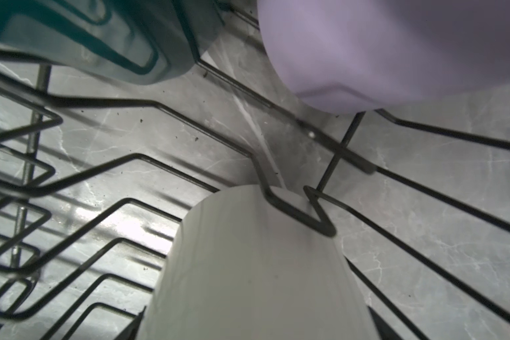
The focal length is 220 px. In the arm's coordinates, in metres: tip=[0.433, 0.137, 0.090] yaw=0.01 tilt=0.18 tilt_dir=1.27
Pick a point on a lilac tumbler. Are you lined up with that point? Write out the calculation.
Lilac tumbler: pixel (356, 55)
Where the gripper would land: (247, 236)
Gap right in the image ~ 0.025 m
Gap up in the image ~ 0.090 m
Image right, in the arm's axes = (cos(yaw), sin(yaw)) = (cos(0.01), sin(0.01)) = (1.000, 0.010)
Image up, in the arm's axes = (-sin(yaw), cos(yaw)) = (-0.010, 1.000)
Move = gap right * image right + gap up * image up = 0.025 * (1.000, 0.010) + 0.090 * (-0.010, 1.000) = (0.024, 0.090) m
New position = tip + move = (0.433, 0.137) + (0.024, 0.090) = (0.457, 0.227) m
Distance to move = sqrt(0.024**2 + 0.090**2) = 0.093 m
Lined up (within 0.02 m)? 0.093 >= 0.02, so no
